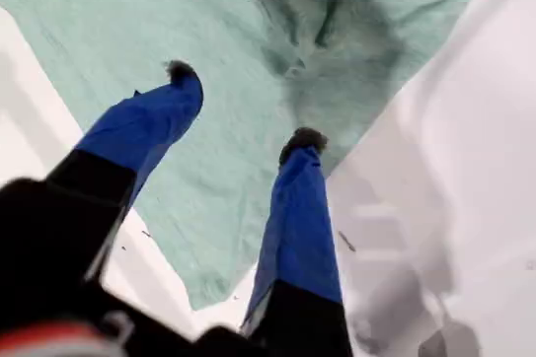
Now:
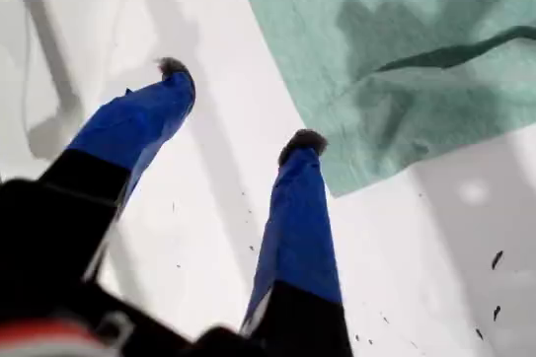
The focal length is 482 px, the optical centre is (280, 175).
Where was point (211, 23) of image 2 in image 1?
[6, 40]
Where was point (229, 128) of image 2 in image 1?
[56, 132]
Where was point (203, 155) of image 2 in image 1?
[43, 163]
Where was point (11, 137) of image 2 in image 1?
out of view
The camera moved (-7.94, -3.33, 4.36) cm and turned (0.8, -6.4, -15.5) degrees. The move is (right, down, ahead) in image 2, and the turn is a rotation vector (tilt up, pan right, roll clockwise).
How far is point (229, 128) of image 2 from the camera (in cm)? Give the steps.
Same point in image 1: (56, 132)
Lens distortion: small
With the camera's turn undone = (56, 132) rotated by (-0.8, 6.4, 15.5) degrees = (136, 92)
Parallax in x = 136 - 229 = -93 px
Pixels from centre = 136 - 280 = -144 px
Depth = (focal length · move right - pixels from centre · move ahead) / parallax = (482 · (-7.94) - (-144) · 4.36) / (-93) = (-3827.08 - (-627.84)) / (-93) = -3199.24 / (-93) = 34.4 cm
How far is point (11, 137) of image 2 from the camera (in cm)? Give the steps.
Same point in image 1: out of view, so can't triangulate
Depth ≈ 50.1 cm
